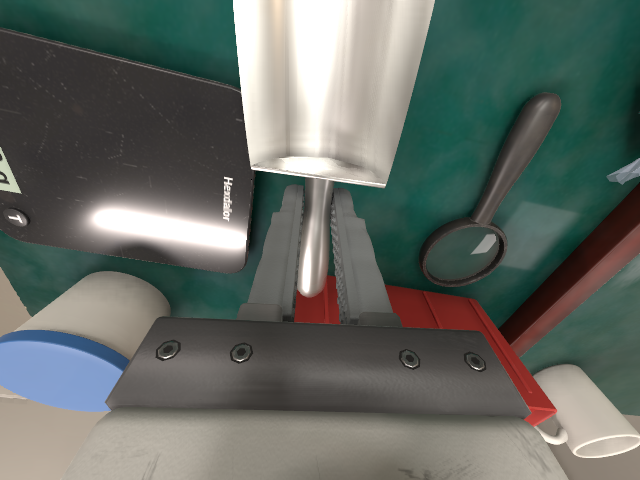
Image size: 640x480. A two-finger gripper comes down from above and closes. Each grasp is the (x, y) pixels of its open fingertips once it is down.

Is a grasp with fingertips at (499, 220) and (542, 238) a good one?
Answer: No

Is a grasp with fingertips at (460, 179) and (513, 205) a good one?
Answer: Yes

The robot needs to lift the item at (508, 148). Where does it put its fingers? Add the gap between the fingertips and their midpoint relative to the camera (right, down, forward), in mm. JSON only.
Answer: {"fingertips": [[463, 200], [513, 219]], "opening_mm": 59, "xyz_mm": [159, -28, 244]}

